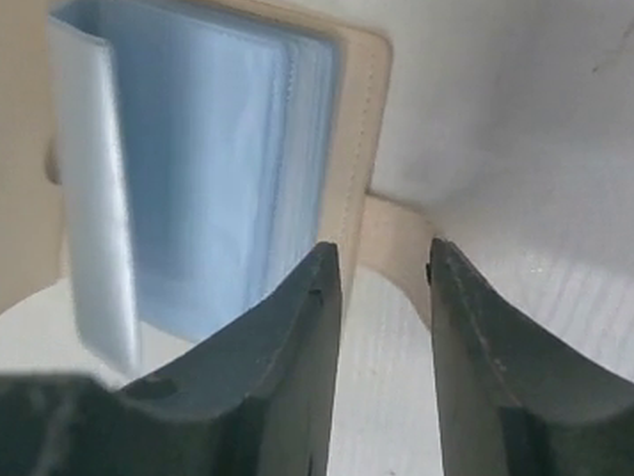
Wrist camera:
* **estimated depth of the surface at <98, 125>:** 0.166 m
* **viewer distance to the surface at <25, 189>:** 0.204 m
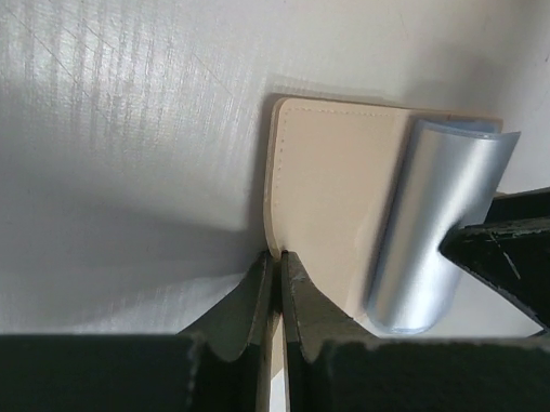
* **estimated depth of the surface at <54, 70>:** 0.089 m
* **viewer distance to the surface at <441, 261>:** 0.179 m
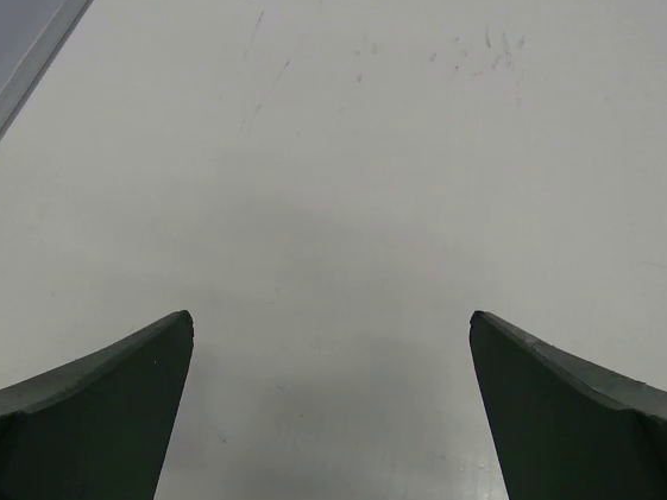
* **estimated depth of the surface at <17, 182>:** 0.255 m
* **viewer distance to the surface at <442, 137>:** 0.256 m
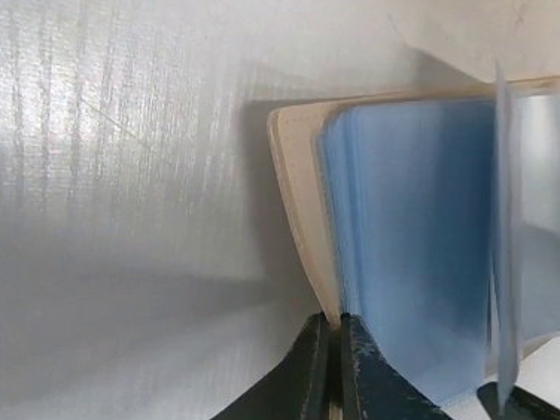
* **estimated depth of the surface at <79, 14>:** 0.112 m
* **viewer distance to the surface at <382, 128>:** 0.154 m
